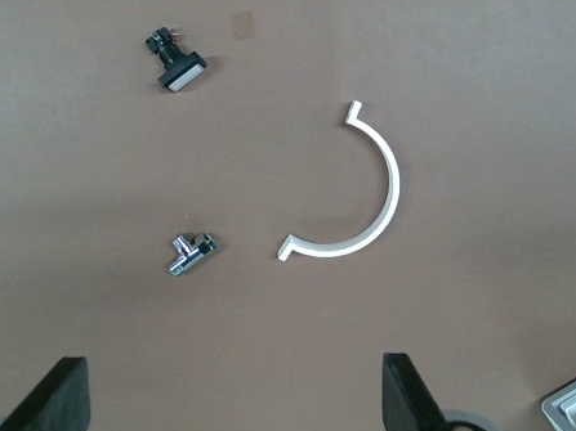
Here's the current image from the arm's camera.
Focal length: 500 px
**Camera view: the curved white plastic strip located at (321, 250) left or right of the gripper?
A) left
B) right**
B

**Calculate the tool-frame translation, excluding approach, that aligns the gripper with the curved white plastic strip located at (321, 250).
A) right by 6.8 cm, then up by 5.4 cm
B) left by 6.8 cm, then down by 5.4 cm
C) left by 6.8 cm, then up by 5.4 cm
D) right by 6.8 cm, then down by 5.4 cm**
D

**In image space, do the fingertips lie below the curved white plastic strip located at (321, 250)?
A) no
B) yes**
B

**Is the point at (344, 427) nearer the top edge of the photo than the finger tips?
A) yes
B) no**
B

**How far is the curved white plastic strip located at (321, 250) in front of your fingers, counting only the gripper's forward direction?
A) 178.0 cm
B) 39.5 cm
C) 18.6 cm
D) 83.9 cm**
B

